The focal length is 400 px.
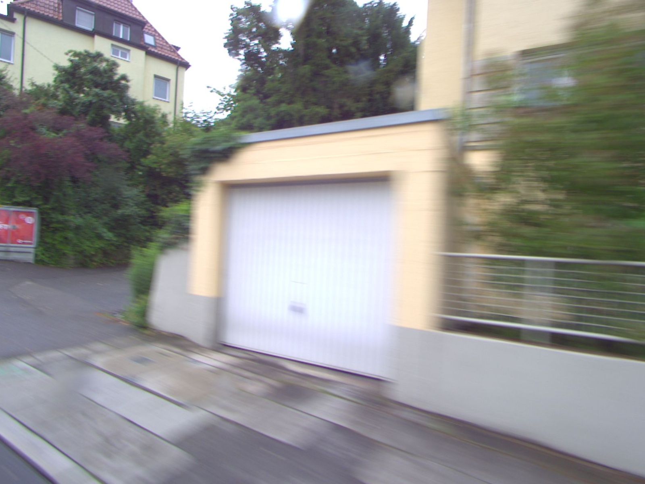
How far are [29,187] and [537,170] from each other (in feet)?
37.1

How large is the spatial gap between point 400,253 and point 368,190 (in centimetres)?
82

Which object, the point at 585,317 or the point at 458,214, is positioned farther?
the point at 458,214

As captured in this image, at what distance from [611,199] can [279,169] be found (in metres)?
3.14

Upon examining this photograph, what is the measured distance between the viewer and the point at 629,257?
3619 mm

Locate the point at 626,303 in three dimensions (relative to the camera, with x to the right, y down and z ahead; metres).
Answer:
(2.46, 0.48, 3.33)

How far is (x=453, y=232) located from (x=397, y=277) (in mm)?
1062

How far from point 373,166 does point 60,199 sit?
1110 cm

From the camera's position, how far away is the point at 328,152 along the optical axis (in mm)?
4277

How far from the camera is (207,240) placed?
5.06 m

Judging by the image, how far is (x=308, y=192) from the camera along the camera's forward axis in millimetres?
4634

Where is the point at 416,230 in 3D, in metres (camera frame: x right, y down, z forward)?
(0.88, -0.11, 3.79)

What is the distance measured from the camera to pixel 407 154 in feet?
12.7

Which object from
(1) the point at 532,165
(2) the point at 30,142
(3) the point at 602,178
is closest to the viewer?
(3) the point at 602,178

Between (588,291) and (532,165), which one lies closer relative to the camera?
(588,291)

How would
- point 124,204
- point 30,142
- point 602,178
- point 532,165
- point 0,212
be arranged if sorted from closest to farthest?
point 602,178 < point 532,165 < point 30,142 < point 0,212 < point 124,204

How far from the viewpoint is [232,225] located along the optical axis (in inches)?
204

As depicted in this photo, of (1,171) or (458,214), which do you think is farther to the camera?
(1,171)

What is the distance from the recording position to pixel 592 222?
3317 mm

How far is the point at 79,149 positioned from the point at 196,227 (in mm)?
6961

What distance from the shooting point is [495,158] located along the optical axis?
3691 millimetres

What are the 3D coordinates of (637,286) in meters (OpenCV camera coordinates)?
(2.55, 0.35, 3.34)

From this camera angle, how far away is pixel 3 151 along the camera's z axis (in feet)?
32.8
